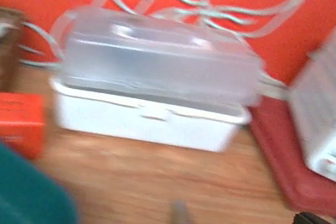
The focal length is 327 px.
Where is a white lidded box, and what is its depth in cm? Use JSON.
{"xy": [160, 85], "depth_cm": 41.1}
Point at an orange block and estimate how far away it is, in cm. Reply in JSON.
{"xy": [16, 122], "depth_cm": 35.6}
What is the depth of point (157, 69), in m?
0.403
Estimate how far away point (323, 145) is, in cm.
40.6
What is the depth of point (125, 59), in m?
0.395
